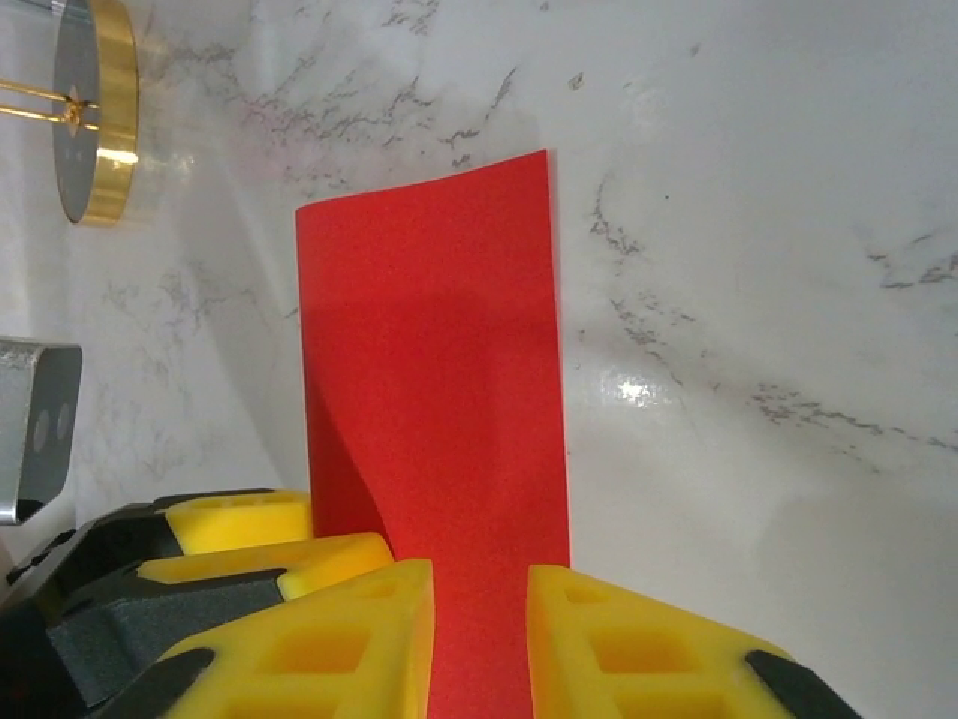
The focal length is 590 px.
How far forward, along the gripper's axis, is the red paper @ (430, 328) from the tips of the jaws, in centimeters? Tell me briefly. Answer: The remaining forward travel before the fingers are even with the red paper @ (430, 328) is 8.1cm.
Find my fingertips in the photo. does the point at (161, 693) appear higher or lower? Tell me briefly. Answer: In the photo, the point at (161, 693) appears lower than the fingertips.
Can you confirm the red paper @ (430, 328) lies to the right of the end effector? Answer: no
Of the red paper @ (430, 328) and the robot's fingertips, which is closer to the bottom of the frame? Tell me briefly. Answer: The robot's fingertips are closer to the bottom edge than the red paper @ (430, 328).
